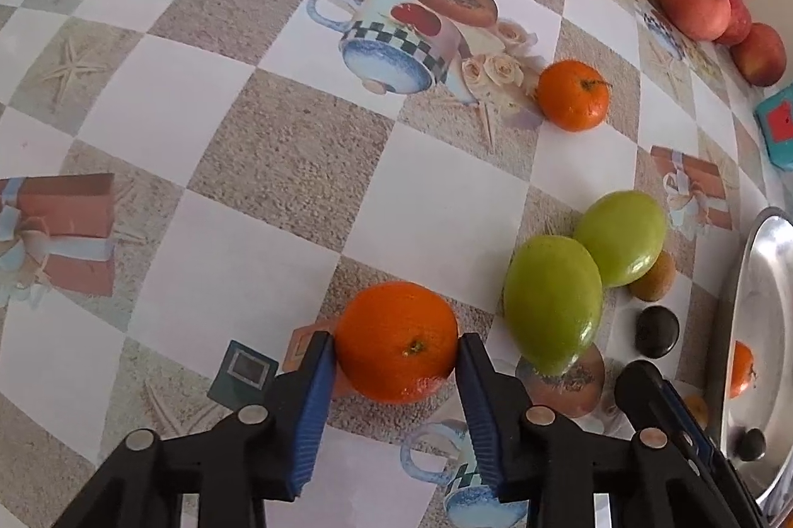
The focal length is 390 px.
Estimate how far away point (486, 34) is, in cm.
17.7
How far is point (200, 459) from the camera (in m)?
0.064
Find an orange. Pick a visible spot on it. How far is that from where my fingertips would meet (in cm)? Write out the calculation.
Where the fingertips would meet: pixel (390, 340), depth ≈ 13.1 cm
Orange: pixel (397, 331), depth ≈ 10.5 cm
Ahead = object depth - fingertip depth = 10.5 - 13.1 = -2.6 cm
Right of the fingertips ≈ 0.2 cm
Down from the fingertips ≈ -0.9 cm
Straight-line distance = √(ahead² + right² + down²) = √((-2.6)² + 0.2² + (-0.9)²) = 2.8 cm
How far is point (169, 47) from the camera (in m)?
0.140
